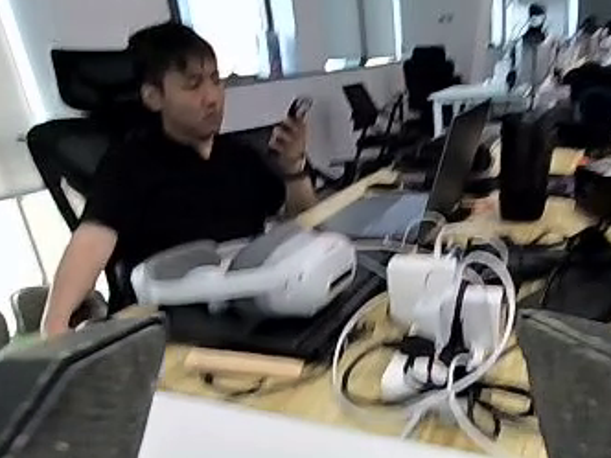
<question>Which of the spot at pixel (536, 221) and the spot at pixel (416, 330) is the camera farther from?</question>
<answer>spot at pixel (536, 221)</answer>
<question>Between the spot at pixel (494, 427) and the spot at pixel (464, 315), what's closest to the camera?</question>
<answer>spot at pixel (494, 427)</answer>
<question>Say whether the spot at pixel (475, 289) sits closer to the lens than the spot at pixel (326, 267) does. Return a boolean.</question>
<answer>True</answer>
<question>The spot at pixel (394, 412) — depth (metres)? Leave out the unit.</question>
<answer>0.522</answer>
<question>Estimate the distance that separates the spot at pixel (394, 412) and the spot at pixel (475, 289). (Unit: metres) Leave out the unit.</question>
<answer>0.156</answer>
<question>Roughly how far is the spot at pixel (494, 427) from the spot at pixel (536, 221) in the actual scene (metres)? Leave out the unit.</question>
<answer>0.689</answer>
